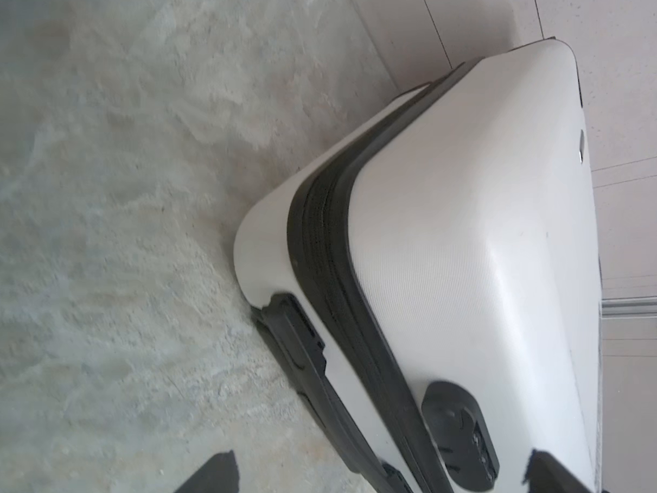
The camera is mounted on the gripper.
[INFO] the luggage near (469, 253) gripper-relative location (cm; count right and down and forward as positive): +4.0, -1.8, +8.2
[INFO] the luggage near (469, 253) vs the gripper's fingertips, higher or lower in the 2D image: higher
